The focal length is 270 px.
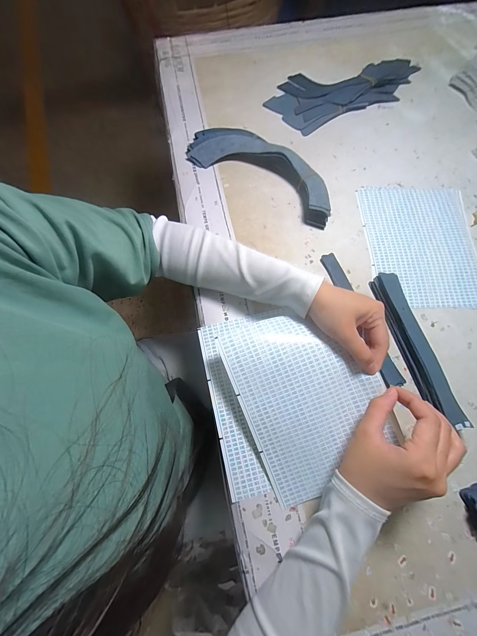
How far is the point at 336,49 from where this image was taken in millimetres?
523

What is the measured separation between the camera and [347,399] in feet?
0.957

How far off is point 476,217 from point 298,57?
43.9 cm

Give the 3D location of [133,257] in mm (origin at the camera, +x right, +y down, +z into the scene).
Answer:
(-119, -68, 302)

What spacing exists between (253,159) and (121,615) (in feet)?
1.702

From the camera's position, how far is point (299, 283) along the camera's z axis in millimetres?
287

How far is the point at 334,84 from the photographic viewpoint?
0.494 metres

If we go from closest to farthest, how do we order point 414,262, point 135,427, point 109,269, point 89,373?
point 89,373, point 135,427, point 109,269, point 414,262

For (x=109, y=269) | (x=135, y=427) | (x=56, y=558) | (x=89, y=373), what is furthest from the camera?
(x=109, y=269)

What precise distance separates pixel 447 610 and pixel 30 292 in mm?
473

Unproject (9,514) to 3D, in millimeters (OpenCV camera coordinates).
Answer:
(-114, 98, 134)

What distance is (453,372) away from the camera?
1.124 feet

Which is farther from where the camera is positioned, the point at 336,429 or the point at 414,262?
the point at 414,262

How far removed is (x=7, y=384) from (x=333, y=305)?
26.7cm

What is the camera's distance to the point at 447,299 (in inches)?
14.69

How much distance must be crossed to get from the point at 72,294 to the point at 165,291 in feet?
3.611

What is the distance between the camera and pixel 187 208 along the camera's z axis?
0.419 metres

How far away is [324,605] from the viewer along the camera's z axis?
0.722 ft

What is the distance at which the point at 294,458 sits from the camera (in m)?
0.295

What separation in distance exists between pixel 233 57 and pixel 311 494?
74.1cm

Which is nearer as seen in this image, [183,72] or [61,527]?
[61,527]

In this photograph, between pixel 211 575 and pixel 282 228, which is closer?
pixel 282 228

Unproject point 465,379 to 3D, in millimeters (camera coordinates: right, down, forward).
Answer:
(286, 78, 340)
